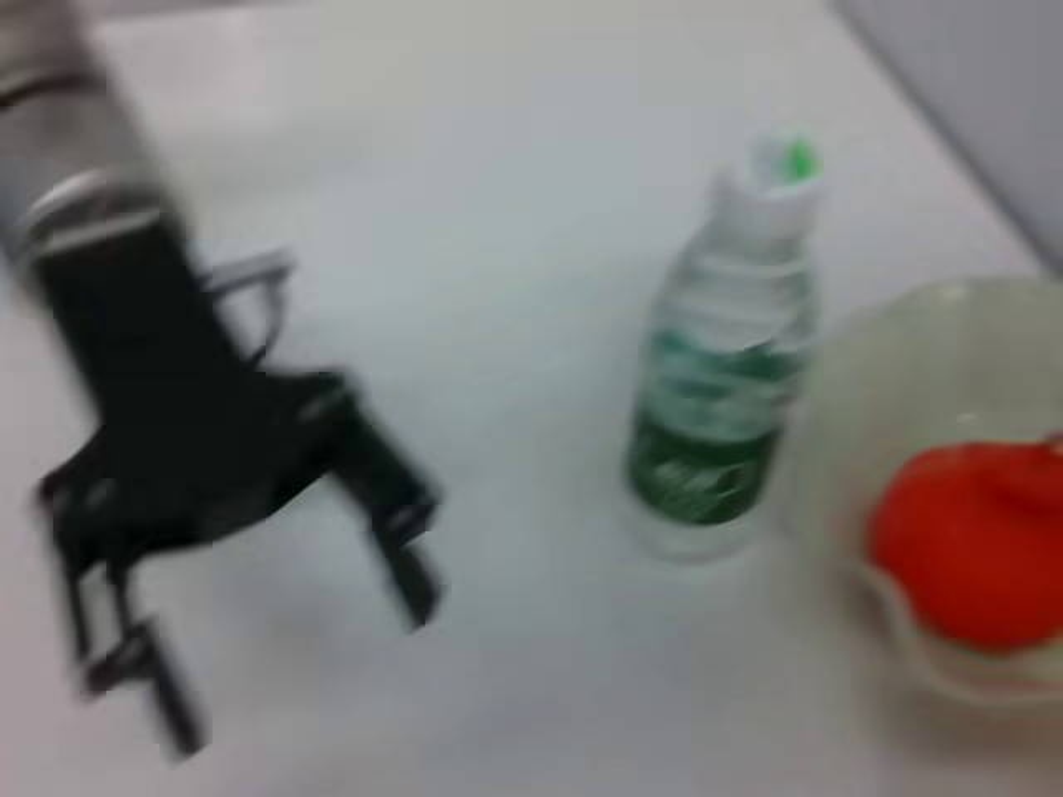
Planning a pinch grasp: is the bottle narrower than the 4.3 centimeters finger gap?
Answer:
No.
